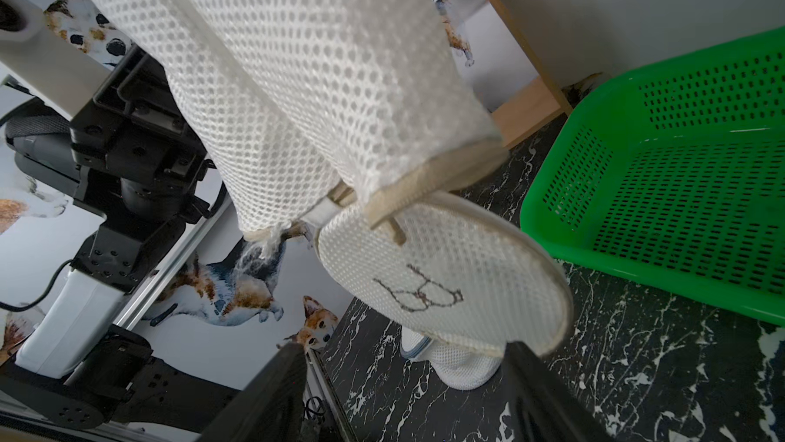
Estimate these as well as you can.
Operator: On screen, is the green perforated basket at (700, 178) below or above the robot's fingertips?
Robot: In the photo, the green perforated basket at (700, 178) is above the robot's fingertips.
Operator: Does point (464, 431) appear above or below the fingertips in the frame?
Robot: In the frame, point (464, 431) is below the fingertips.
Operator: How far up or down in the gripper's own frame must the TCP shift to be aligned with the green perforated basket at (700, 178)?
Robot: The gripper should go 5.3cm down.
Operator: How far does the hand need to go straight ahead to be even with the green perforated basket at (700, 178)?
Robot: 25.3cm from the fingertips.
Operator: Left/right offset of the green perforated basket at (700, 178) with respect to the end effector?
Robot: 34.5cm to the right, roughly.
